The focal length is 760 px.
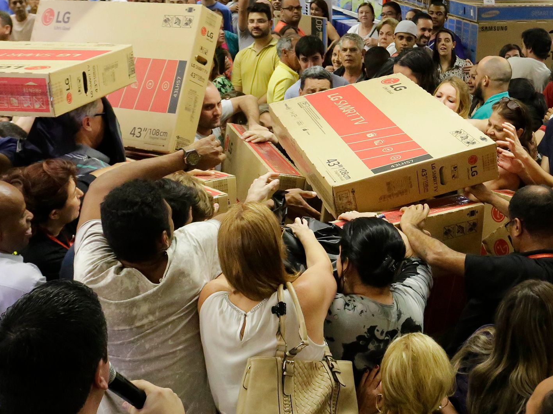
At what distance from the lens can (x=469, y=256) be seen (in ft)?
8.50

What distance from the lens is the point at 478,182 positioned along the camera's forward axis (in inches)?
118

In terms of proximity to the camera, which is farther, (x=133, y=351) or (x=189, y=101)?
(x=189, y=101)

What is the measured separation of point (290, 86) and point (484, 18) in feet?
8.35

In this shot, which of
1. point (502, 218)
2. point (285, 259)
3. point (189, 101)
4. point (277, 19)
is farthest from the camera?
point (277, 19)

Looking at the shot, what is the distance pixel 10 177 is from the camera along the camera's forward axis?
2835 mm

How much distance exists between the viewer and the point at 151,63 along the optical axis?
3879 millimetres

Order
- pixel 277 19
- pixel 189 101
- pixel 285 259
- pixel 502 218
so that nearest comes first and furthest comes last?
pixel 285 259 → pixel 502 218 → pixel 189 101 → pixel 277 19

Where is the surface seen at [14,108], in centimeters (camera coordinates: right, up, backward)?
(-87, 33, -270)

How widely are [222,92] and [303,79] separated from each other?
101cm

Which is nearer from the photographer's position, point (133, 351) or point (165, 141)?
point (133, 351)

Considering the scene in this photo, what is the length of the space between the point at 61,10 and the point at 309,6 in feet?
16.4

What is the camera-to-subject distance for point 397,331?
93.4 inches

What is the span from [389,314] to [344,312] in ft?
0.47

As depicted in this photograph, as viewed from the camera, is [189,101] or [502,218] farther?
[189,101]

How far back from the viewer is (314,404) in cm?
201

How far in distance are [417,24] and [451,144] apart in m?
3.99

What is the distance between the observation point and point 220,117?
4273 millimetres

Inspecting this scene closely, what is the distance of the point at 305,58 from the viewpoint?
550cm

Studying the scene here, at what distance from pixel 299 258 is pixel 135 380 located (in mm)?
817

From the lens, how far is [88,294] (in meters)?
1.50

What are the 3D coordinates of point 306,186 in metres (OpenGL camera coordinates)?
(0.14, 0.09, -3.38)

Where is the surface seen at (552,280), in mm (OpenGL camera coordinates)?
(944, -249, -2518)
